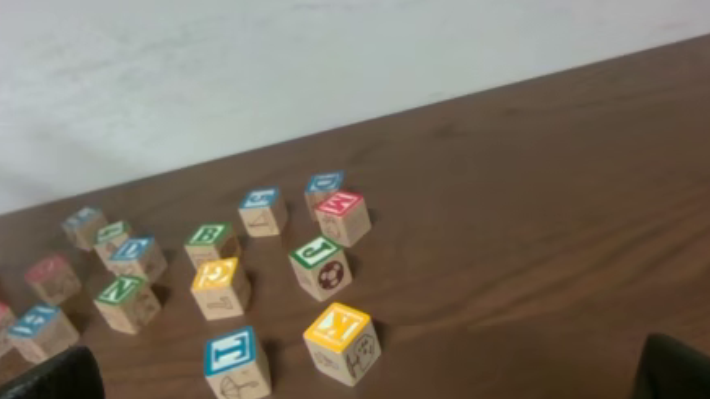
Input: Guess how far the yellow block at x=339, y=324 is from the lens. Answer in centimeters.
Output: 30.1 cm
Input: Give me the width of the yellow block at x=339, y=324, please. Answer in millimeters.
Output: 28 mm
